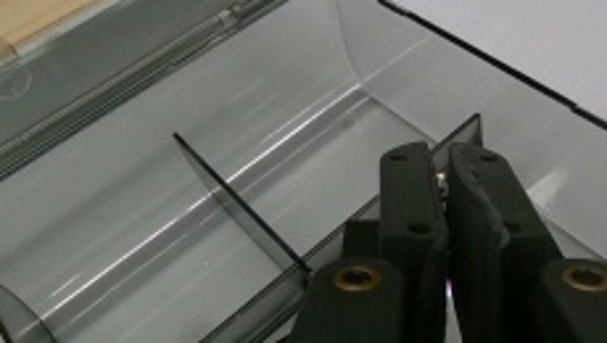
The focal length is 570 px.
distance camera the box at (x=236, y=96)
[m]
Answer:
0.175
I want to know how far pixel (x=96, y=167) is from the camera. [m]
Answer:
0.164
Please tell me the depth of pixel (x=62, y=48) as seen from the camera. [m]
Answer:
0.247
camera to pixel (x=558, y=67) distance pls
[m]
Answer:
0.179
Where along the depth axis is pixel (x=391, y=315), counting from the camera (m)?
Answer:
0.067
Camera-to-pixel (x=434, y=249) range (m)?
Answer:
0.081
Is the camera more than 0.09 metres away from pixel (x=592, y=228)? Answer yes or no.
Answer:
Yes.
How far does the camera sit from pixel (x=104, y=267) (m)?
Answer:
0.170
